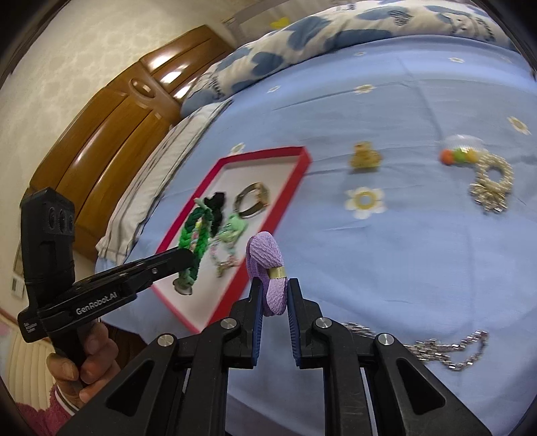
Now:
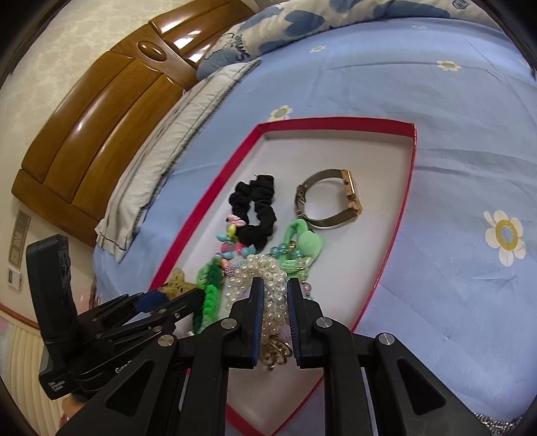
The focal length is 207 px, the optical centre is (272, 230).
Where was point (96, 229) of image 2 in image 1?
[97, 246]
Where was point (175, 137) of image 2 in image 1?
[165, 168]
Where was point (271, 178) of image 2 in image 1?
[223, 193]
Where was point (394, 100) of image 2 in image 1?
[307, 130]
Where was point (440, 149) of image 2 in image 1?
[326, 158]
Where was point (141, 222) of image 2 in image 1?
[139, 234]
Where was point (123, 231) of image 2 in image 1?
[124, 242]
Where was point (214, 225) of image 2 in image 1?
hidden
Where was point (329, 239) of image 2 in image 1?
[249, 222]
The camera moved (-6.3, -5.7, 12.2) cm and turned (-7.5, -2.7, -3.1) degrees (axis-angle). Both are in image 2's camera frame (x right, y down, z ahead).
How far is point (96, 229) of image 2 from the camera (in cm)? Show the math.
In image 1: (97, 246)
Lens distortion: too large to triangulate
Estimated depth ≈ 59.2 cm
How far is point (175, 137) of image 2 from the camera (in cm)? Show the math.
In image 1: (165, 168)
Lens distortion: too large to triangulate
Estimated depth ≈ 45.5 cm
